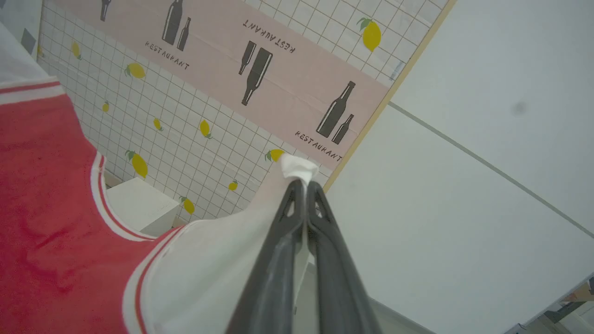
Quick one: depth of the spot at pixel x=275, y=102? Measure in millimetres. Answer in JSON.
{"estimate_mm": 733}
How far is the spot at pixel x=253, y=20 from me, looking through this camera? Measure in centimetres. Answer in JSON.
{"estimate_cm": 66.9}
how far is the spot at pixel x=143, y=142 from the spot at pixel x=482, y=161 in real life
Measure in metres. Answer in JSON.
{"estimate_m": 1.304}
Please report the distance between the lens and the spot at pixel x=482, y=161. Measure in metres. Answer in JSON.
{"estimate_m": 0.837}
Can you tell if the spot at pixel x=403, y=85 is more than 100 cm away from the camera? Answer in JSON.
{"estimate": false}
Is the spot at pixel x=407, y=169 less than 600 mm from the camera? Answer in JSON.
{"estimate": false}
